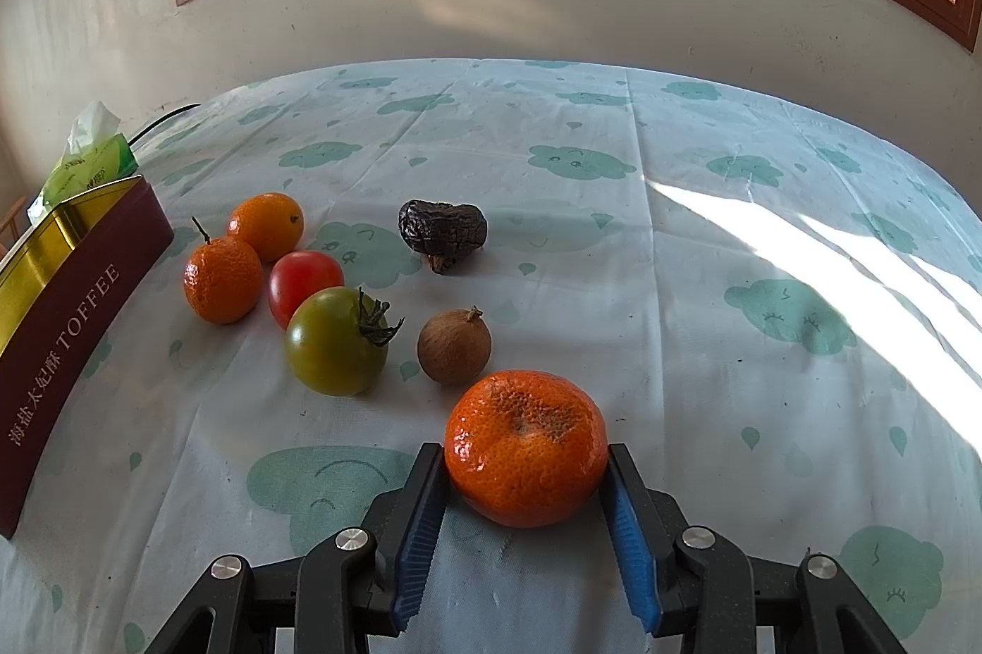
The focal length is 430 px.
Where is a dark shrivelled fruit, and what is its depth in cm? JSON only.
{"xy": [443, 236], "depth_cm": 16.6}
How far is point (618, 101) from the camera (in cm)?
32.6
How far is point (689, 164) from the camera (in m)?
0.25
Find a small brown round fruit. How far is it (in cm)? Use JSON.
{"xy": [453, 347], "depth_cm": 13.4}
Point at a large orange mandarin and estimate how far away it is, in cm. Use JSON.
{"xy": [527, 447], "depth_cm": 9.8}
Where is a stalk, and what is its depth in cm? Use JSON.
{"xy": [373, 322], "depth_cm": 13.1}
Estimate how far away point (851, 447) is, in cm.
12.6
